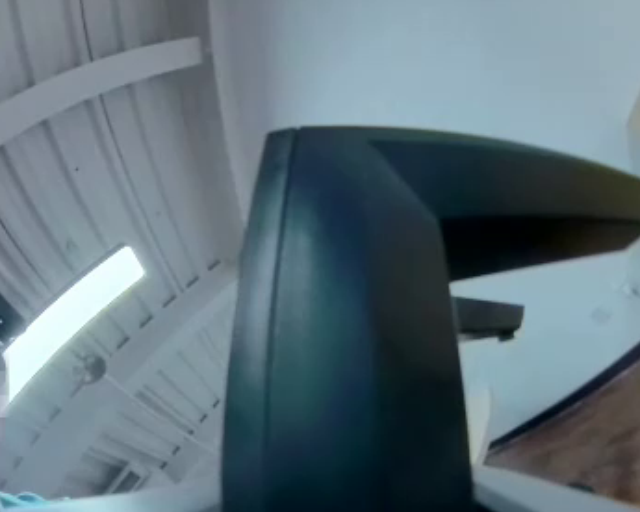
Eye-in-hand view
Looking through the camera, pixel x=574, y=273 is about three feet away.
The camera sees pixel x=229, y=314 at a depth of nine feet.
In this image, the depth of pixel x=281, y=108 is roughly five feet.
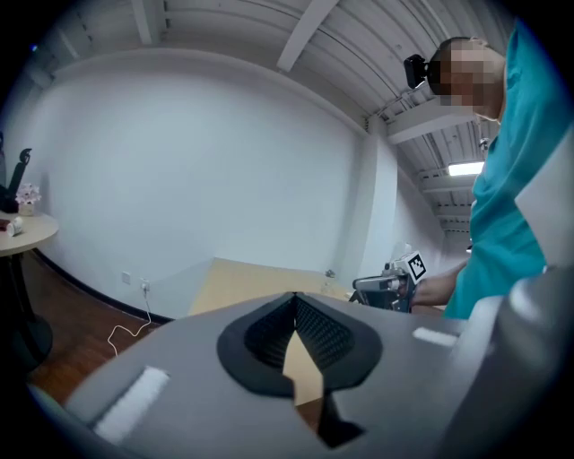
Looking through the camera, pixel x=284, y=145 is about four feet away.
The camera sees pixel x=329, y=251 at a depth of four feet.
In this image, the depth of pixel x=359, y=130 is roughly four feet.
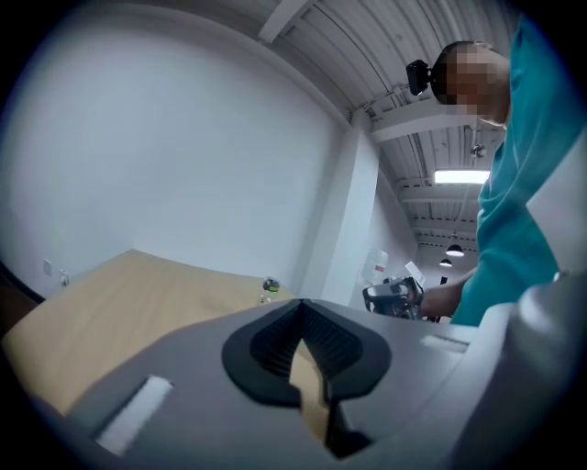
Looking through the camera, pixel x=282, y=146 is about three feet away.
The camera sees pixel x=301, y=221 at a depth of four feet.
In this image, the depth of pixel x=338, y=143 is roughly four feet.
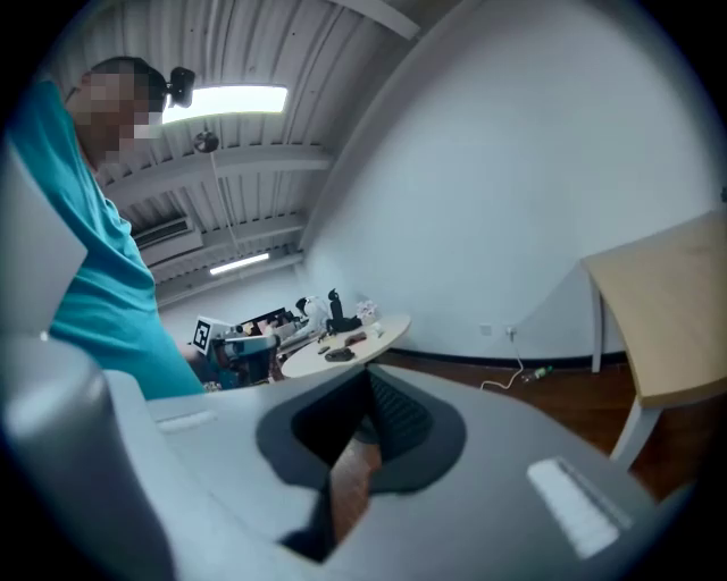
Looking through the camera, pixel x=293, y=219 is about ten feet away.
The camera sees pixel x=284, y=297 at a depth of thirteen feet.
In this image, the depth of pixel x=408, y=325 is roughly three feet.
